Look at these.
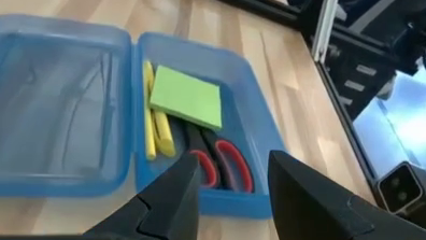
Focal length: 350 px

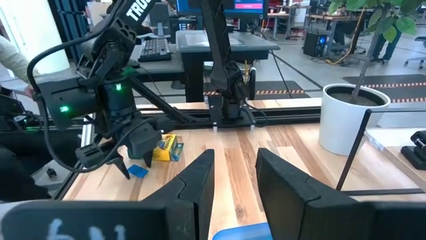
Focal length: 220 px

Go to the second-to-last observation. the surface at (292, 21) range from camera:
69.8 centimetres
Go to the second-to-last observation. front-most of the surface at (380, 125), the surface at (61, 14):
the surface at (61, 14)
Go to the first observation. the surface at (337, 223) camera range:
6.5 centimetres
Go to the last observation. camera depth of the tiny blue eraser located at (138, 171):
46.4 centimetres
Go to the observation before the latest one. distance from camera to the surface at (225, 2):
66.4 centimetres
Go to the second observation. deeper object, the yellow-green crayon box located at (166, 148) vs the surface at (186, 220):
the yellow-green crayon box located at (166, 148)
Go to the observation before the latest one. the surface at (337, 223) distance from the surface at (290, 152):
33.7 centimetres
